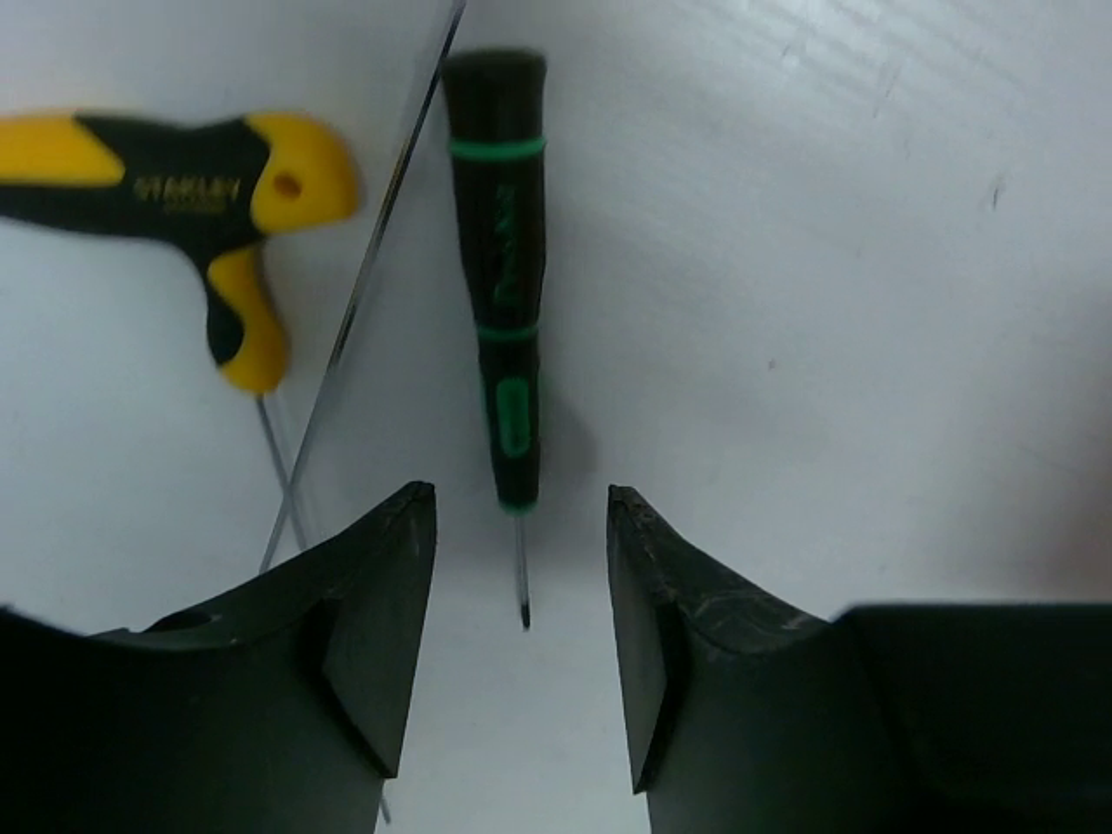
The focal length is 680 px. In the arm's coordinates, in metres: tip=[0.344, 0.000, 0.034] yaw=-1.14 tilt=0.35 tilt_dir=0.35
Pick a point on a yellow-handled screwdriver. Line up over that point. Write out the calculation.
Yellow-handled screwdriver: at (191, 174)
Going straight down, the gripper lands at: (518, 480)
Gap right in the picture: about -0.054 m
Gap up in the picture: about 0.069 m
Picture right, in the arm's axes = (cos(yaw), sin(yaw)) = (cos(-1.14), sin(-1.14)) = (0.418, -0.909)
Picture up, in the arm's axes = (-sin(yaw), cos(yaw)) = (0.909, 0.418)
Move = gap right * picture right + gap up * picture up = -0.054 * (0.418, -0.909) + 0.069 * (0.909, 0.418) = (0.040, 0.078) m
Goal = tip + move = (0.344, 0.000) + (0.040, 0.078) = (0.384, 0.078) m
Length of the move = sqrt(0.040^2 + 0.078^2) = 0.088 m
Lined up already (within 0.02 m)? 0.088 >= 0.02, so no
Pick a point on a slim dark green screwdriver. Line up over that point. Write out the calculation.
Slim dark green screwdriver: at (501, 296)
Going straight down, the gripper lands at: (518, 480)
Gap right in the picture: about -0.002 m
Gap up in the picture: about 0.046 m
Picture right, in the arm's axes = (cos(yaw), sin(yaw)) = (cos(-1.14), sin(-1.14)) = (0.418, -0.909)
Picture up, in the arm's axes = (-sin(yaw), cos(yaw)) = (0.909, 0.418)
Move = gap right * picture right + gap up * picture up = -0.002 * (0.418, -0.909) + 0.046 * (0.909, 0.418) = (0.041, 0.021) m
Goal = tip + move = (0.344, 0.000) + (0.041, 0.021) = (0.385, 0.021) m
Length of the move = sqrt(0.041^2 + 0.021^2) = 0.046 m
Lined up already (within 0.02 m)? 0.046 >= 0.02, so no
